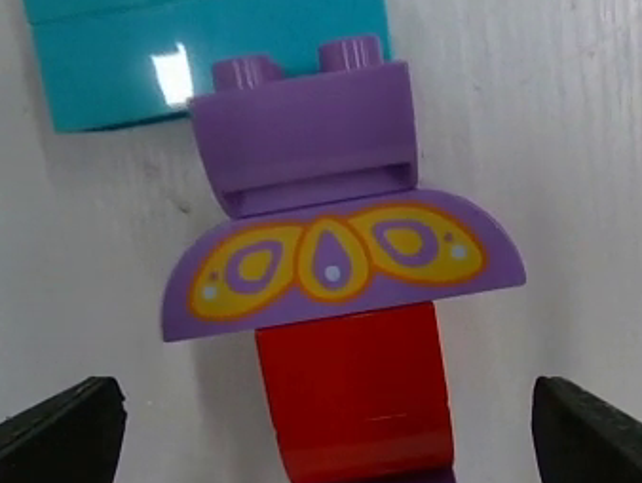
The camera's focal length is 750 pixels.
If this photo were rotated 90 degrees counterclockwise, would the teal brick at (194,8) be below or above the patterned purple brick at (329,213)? below
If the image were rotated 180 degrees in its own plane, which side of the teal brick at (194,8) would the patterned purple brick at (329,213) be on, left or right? left
